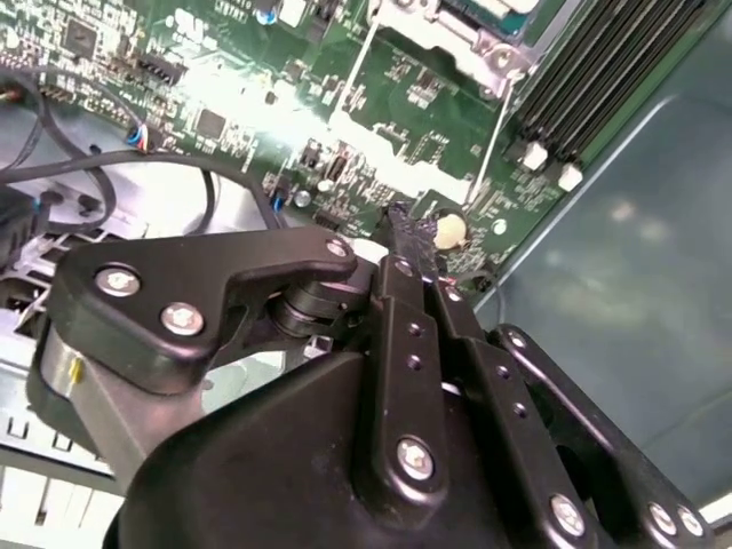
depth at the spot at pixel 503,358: 100 mm
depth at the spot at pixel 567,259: 205 mm
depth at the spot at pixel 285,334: 109 mm
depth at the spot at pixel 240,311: 98 mm
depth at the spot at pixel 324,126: 204 mm
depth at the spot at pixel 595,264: 190 mm
